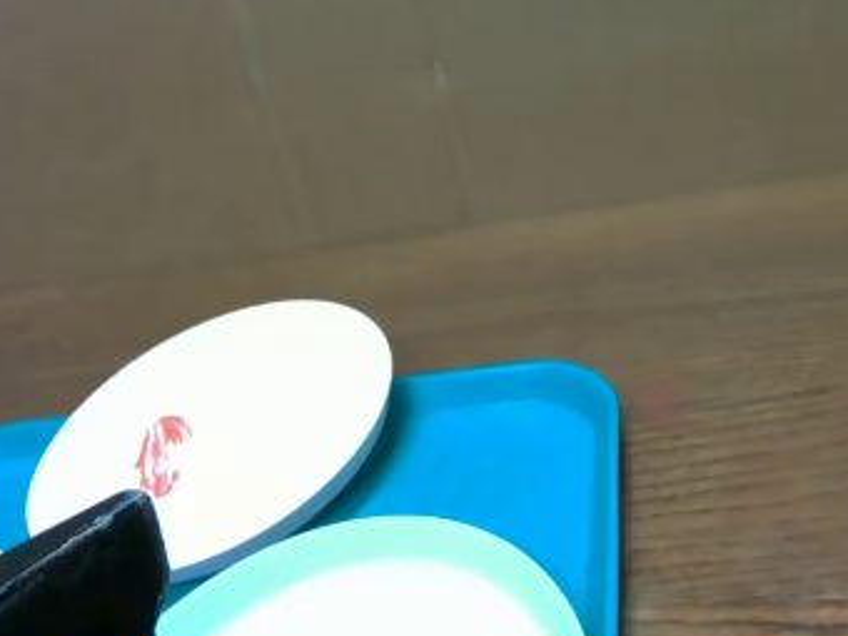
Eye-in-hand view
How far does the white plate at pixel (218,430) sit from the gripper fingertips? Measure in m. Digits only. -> 0.391
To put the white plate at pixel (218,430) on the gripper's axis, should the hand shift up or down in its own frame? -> down
